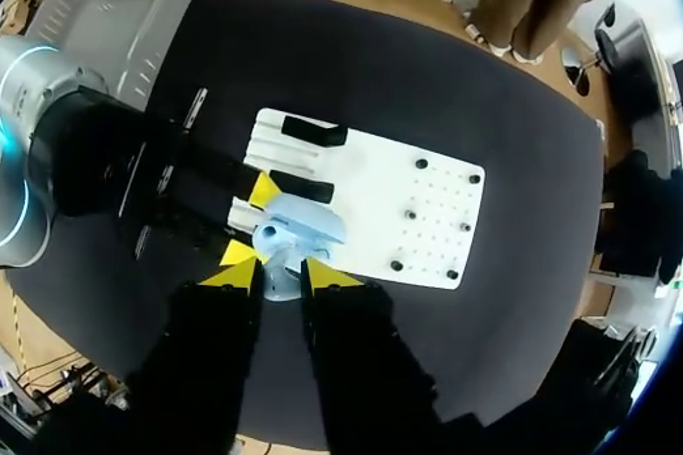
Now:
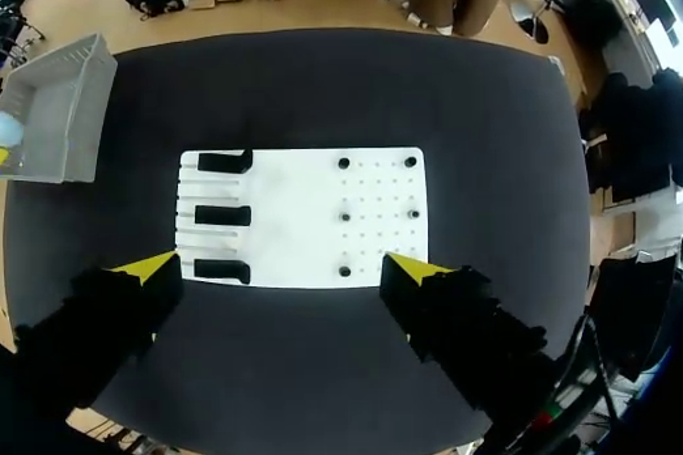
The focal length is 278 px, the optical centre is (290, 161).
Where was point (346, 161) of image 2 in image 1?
[424, 162]
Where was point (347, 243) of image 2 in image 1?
[405, 240]
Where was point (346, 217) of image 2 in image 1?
[411, 215]
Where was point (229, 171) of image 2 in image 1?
[314, 142]
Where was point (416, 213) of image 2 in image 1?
[468, 227]
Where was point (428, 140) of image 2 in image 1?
[490, 162]
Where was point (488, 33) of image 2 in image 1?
[539, 69]
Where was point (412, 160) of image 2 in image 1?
[477, 178]
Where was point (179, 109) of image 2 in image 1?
[264, 61]
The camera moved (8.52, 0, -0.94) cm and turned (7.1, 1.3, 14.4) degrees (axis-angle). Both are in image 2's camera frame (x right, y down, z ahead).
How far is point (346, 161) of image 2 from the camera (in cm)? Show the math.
Same point in image 1: (424, 162)
Lens distortion: too large to triangulate
Depth by eye ≈ 30.5 cm
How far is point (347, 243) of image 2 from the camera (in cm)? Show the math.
Same point in image 1: (405, 240)
Lens distortion: too large to triangulate
Depth by eye ≈ 28.9 cm
